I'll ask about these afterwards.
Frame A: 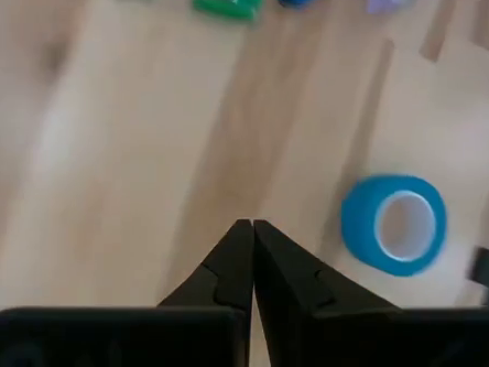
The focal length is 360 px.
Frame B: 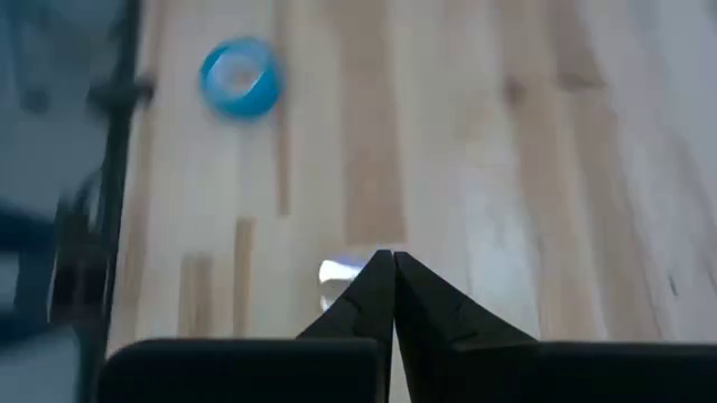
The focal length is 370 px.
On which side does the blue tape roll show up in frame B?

Left.

